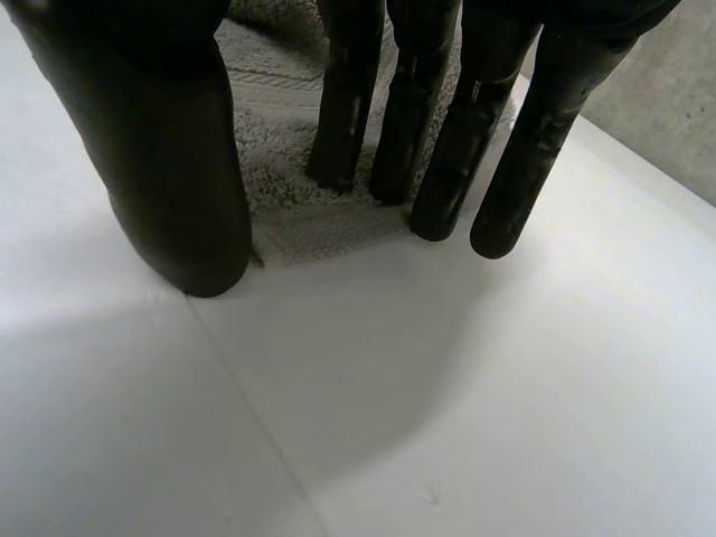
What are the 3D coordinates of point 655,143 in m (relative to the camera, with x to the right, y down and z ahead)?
(0.331, -0.133, 0.479)

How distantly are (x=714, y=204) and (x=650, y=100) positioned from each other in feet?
0.424

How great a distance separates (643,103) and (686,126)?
50 millimetres

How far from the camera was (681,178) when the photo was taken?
468mm

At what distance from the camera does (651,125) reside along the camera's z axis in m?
0.479

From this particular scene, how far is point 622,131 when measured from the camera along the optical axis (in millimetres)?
499

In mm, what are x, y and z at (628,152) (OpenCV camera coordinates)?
(294, -120, 469)

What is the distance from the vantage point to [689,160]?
46.1cm

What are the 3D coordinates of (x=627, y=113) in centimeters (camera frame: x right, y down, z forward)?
(30.8, -17.1, 49.3)

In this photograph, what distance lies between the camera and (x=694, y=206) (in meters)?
0.413

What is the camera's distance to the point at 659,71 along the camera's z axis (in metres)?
0.465

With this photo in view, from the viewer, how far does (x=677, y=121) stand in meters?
0.462

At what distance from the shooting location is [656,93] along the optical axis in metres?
0.470

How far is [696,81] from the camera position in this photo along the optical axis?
1.460 feet
